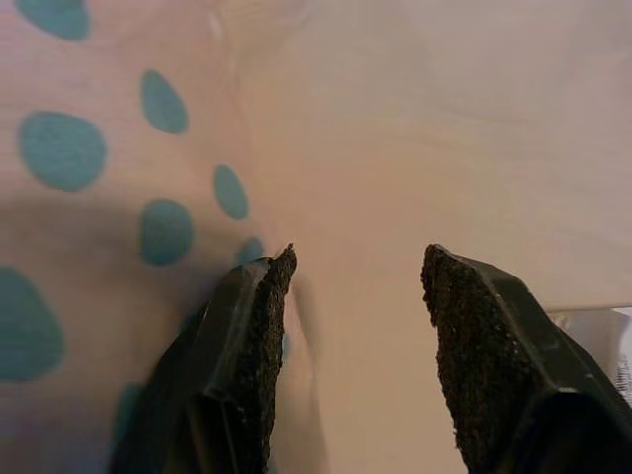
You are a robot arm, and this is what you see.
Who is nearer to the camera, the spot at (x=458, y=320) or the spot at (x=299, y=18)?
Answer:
The spot at (x=458, y=320).
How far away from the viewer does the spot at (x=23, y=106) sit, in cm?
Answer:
7 centimetres.
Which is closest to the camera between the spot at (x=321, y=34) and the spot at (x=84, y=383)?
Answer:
The spot at (x=84, y=383).
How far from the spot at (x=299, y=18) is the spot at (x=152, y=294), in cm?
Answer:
21 centimetres.
